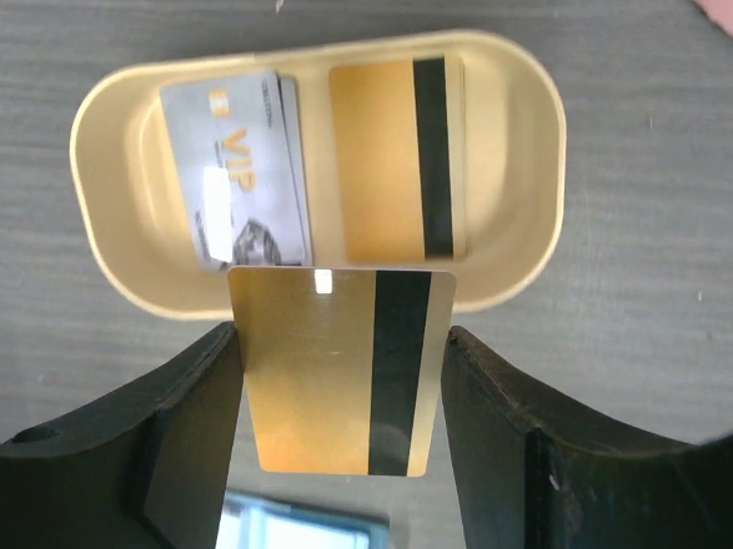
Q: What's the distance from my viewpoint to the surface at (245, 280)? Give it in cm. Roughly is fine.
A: about 13 centimetres
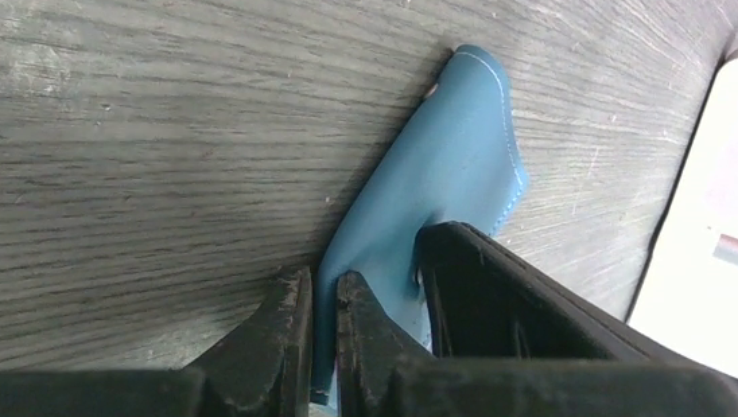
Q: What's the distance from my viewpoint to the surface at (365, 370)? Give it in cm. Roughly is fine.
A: about 8 centimetres
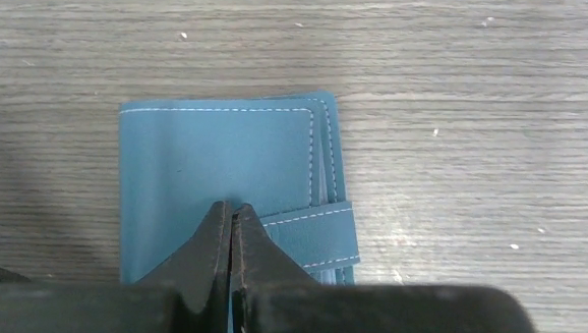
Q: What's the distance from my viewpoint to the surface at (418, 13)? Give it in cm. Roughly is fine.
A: about 18 centimetres
